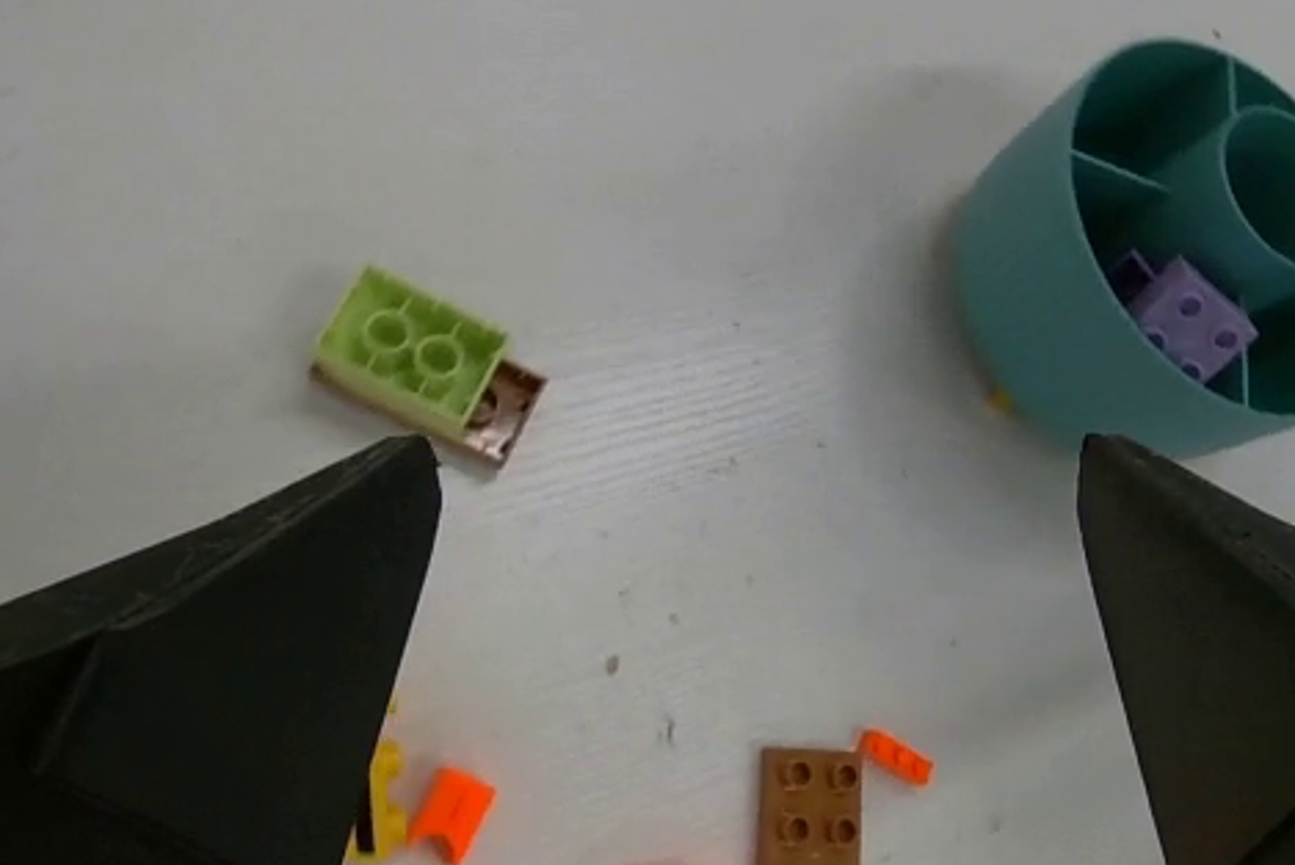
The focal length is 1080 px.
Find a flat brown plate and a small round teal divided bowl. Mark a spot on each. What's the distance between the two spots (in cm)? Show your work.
Flat brown plate: pixel (807, 855), depth ≈ 32.9 cm
Small round teal divided bowl: pixel (1034, 286), depth ≈ 37.0 cm
Offset in the image plane ≈ 19.3 cm
Depth offset = 37.0 - 32.9 = 4.1 cm
Total distance = √(offset in the image plane² + depth offset²) = √(19.3² + 4.1²) = 19.7 cm
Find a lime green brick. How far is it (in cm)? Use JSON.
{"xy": [412, 335], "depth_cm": 32.0}
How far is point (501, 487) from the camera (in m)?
0.34
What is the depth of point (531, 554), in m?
0.34
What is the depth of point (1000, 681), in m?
0.39
